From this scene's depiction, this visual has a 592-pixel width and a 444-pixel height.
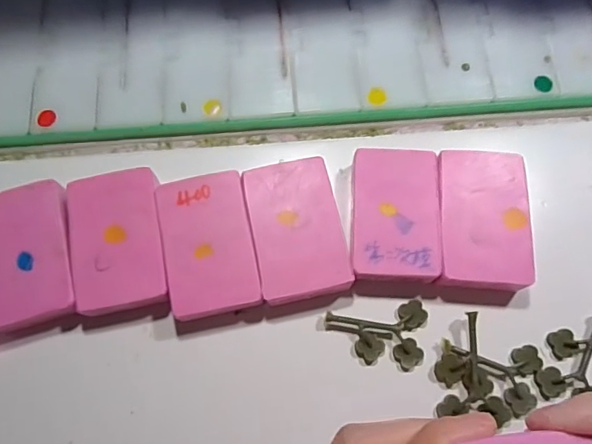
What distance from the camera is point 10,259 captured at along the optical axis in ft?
0.783

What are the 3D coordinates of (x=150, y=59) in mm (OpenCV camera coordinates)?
(-87, -97, 286)

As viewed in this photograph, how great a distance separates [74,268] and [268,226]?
98mm

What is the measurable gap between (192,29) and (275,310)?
178mm

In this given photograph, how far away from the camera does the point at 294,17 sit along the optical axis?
0.970 ft

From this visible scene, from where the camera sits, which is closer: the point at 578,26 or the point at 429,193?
the point at 429,193

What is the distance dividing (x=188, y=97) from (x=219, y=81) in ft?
0.068

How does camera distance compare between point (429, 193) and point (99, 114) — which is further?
point (99, 114)

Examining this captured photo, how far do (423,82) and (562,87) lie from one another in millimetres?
81

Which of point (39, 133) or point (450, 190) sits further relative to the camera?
point (39, 133)

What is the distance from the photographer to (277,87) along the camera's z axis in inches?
11.05

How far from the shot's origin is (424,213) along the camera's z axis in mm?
244

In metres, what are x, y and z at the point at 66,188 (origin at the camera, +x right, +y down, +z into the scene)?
(-0.121, -0.017, 0.252)

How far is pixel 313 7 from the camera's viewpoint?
29.8 centimetres

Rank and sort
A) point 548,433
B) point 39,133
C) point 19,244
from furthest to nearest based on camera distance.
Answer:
point 39,133
point 19,244
point 548,433

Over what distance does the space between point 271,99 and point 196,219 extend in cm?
8.5

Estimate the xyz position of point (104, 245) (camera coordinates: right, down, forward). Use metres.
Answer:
(-0.096, 0.012, 0.241)

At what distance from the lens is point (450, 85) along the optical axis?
0.279 meters

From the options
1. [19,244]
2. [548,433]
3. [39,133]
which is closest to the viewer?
[548,433]

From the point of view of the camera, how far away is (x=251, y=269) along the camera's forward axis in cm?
23.7

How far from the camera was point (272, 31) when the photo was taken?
292 mm

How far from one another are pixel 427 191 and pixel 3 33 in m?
0.270

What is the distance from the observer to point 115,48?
0.290m
